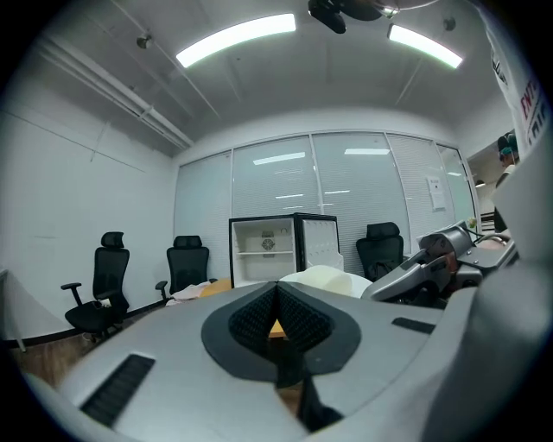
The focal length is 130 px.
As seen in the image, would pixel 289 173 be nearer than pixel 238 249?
No

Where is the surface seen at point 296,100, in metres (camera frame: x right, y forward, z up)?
(0.321, 1.581, 1.831)

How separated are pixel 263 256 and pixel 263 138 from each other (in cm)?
151.3

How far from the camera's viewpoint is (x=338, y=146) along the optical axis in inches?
54.14

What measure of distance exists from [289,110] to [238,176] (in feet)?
4.065

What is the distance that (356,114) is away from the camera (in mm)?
1360

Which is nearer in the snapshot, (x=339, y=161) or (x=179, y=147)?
(x=339, y=161)

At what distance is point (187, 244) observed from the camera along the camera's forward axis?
4.542ft

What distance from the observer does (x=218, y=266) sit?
4.874 feet

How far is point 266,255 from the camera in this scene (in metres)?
0.894

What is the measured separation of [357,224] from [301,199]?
0.646m

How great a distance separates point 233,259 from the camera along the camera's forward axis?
71.6 cm

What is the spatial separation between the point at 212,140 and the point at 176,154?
827 millimetres

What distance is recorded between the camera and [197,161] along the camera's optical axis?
1.788 metres

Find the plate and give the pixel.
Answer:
[359, 285]

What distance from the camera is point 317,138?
1441 millimetres

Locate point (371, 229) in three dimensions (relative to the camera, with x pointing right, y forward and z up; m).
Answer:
(0.886, 1.057, -0.093)

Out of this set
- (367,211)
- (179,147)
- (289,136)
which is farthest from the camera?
(179,147)
